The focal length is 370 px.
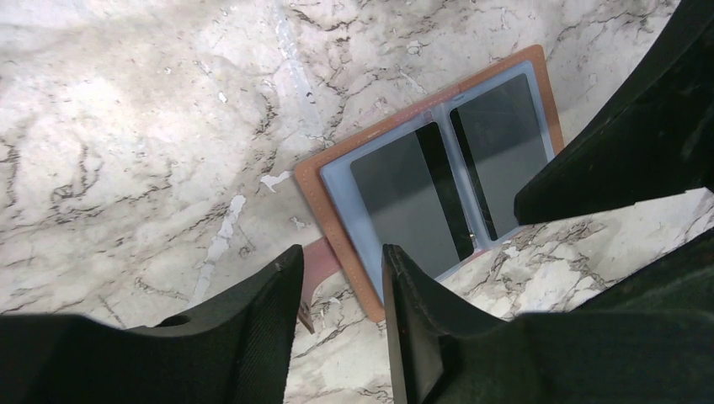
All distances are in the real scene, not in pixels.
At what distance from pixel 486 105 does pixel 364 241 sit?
0.101m

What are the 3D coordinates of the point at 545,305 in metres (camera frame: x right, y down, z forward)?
(0.136, 0.073, 0.267)

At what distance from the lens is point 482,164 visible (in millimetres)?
209

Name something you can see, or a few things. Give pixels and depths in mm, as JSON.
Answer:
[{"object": "card holder", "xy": [335, 211], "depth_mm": 189}]

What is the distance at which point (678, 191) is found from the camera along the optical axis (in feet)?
0.487

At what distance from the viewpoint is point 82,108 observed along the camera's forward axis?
5.82 inches

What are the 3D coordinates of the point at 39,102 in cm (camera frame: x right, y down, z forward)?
(-12.7, -4.1, 14.3)

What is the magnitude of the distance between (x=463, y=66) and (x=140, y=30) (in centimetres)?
15.7

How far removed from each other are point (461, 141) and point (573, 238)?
129 millimetres

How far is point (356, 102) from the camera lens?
0.608ft

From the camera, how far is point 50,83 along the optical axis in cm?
14.2

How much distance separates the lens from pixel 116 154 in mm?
155

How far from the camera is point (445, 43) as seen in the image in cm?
19.5

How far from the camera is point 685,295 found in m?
0.097

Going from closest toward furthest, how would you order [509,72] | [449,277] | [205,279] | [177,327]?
[177,327], [205,279], [509,72], [449,277]

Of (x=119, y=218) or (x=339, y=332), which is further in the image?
(x=339, y=332)

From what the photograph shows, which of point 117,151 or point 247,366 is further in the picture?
point 117,151

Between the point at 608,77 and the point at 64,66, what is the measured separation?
0.298 meters
